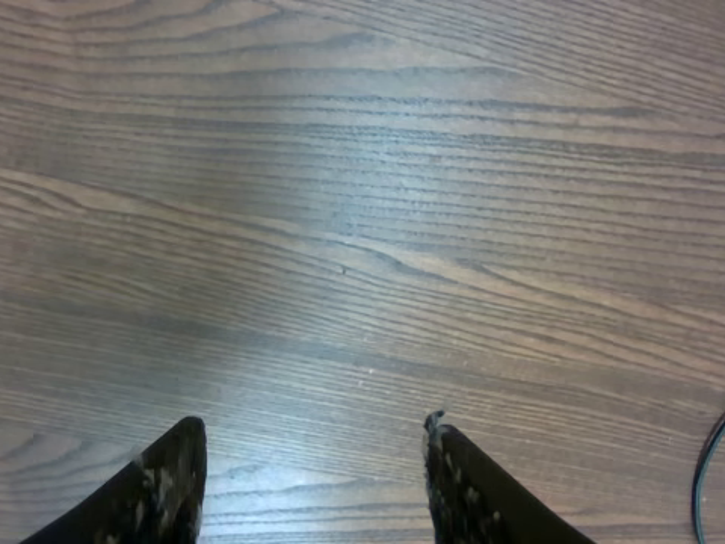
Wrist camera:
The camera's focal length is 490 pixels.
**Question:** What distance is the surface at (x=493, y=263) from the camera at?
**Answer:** around 12.9 in

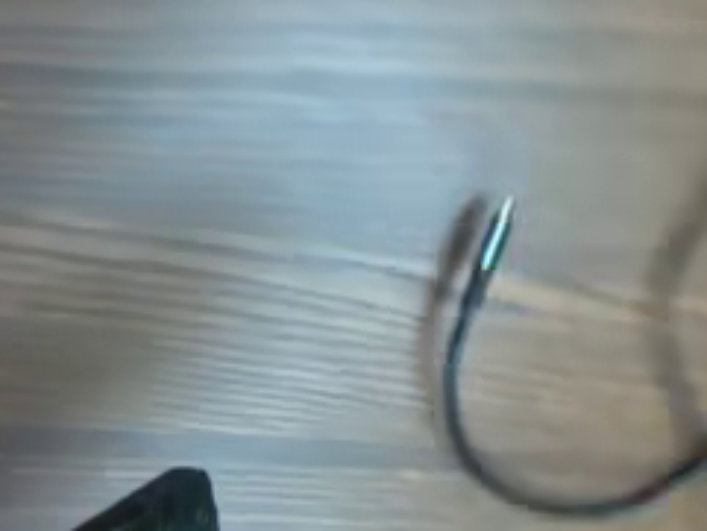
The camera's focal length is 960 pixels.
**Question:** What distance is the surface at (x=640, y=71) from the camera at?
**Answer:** around 15.2 in

